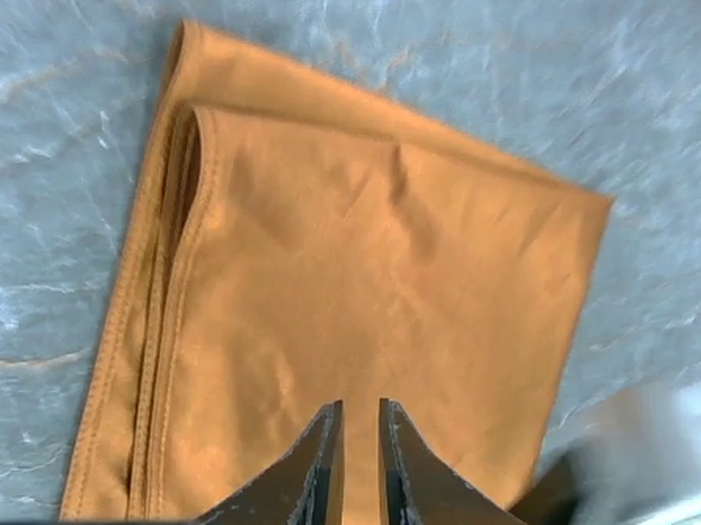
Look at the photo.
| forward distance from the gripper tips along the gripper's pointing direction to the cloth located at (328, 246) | 13 cm |
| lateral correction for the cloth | left |
